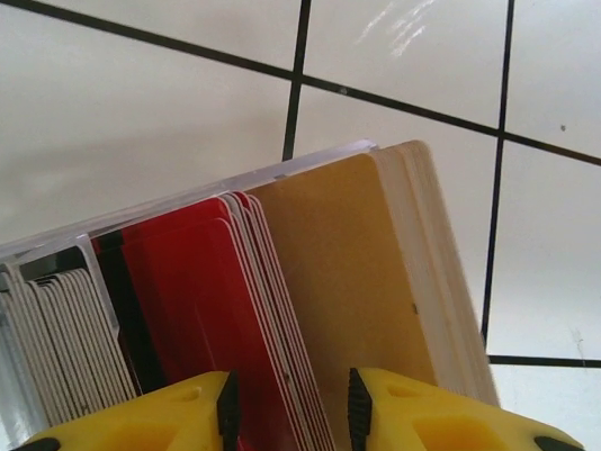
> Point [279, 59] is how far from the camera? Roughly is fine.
about 0.16 metres
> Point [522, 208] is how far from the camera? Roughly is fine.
about 0.21 metres
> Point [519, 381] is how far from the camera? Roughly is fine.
about 0.20 metres
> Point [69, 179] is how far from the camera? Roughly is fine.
about 0.13 metres
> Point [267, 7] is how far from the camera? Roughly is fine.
about 0.16 metres
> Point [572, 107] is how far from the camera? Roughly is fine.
about 0.22 metres
